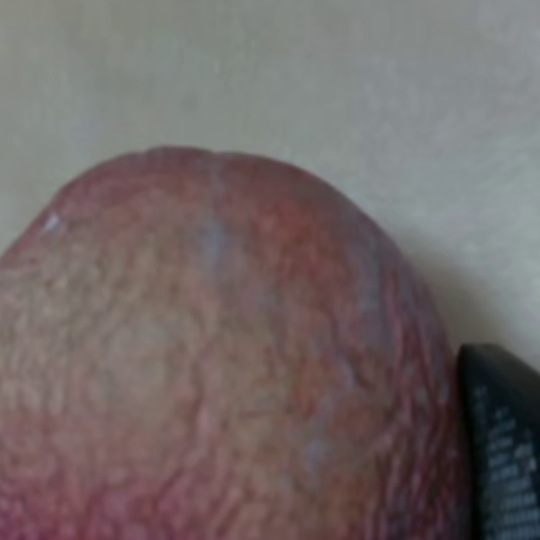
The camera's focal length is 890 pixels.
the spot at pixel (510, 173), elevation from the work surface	0.0 centimeters
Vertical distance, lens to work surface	17.3 centimeters
